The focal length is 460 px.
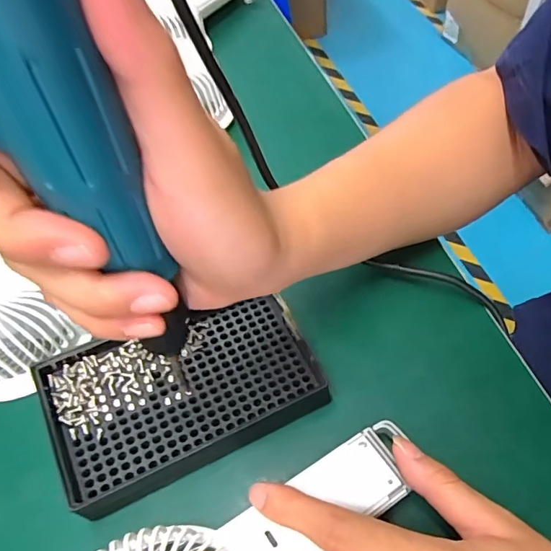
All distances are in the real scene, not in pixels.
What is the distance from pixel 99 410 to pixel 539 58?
0.316m

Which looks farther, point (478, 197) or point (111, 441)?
point (478, 197)

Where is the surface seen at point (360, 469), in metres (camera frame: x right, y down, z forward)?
(0.042, 0.097, 0.210)

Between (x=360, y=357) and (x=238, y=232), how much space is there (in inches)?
5.49

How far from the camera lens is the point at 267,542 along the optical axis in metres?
0.189

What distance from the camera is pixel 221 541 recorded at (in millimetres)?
192

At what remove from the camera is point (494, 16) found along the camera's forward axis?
1630 mm

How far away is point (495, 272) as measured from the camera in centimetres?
55.7

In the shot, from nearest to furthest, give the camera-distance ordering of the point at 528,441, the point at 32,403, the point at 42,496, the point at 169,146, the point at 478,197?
1. the point at 169,146
2. the point at 528,441
3. the point at 42,496
4. the point at 32,403
5. the point at 478,197

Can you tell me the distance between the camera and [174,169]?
15.5cm

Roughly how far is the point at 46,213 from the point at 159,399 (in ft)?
0.438

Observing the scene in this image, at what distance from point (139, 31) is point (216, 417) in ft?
0.583

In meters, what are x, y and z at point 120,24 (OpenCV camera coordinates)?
(-0.035, -0.058, 0.134)

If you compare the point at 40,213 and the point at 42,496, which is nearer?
the point at 40,213

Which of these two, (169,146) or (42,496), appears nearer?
(169,146)

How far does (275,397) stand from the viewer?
0.826 feet

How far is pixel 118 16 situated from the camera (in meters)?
0.133

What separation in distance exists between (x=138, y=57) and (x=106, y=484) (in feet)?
0.633

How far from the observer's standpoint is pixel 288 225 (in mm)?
219

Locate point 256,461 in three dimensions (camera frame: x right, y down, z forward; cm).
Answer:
(-1.0, 10.4, 24.3)

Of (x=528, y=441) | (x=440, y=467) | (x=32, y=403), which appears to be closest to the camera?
(x=440, y=467)

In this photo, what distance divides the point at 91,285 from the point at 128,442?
0.383 feet

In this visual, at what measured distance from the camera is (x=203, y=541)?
0.194 meters
